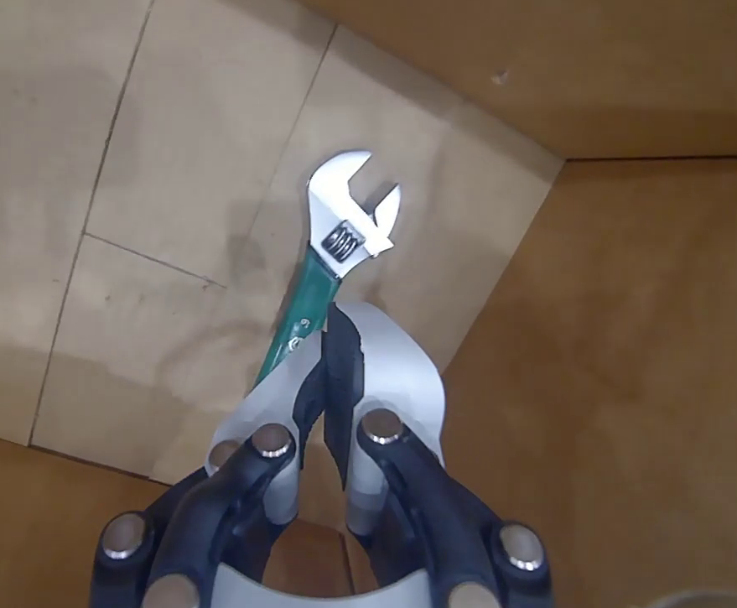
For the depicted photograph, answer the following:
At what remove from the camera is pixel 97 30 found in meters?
0.135

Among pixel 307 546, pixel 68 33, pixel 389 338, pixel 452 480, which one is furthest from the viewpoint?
pixel 307 546

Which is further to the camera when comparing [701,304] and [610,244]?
[610,244]

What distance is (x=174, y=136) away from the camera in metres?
0.151

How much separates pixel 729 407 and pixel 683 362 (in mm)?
16

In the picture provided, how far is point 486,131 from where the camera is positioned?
0.579ft

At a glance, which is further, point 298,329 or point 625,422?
point 298,329

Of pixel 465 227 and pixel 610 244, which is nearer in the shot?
pixel 610 244

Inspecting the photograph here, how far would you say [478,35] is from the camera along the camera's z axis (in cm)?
12.2

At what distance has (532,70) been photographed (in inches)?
5.07

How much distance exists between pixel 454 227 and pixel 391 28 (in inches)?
3.17

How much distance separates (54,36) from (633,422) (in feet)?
0.737

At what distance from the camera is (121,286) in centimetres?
16.1

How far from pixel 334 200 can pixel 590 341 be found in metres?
0.106

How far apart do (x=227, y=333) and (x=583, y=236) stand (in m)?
0.152

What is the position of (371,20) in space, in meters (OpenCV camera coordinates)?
(0.000, -0.094, 0.138)

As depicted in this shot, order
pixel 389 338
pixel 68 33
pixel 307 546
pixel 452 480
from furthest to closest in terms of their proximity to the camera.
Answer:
pixel 307 546
pixel 68 33
pixel 389 338
pixel 452 480

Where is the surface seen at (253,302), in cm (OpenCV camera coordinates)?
(-5.2, 0.0, 17.6)

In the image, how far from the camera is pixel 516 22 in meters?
0.109

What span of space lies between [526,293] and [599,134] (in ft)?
0.208

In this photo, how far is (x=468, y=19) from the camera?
116 millimetres

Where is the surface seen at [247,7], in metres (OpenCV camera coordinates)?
(-0.044, -0.107, 0.145)

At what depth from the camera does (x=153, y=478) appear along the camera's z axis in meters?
0.188
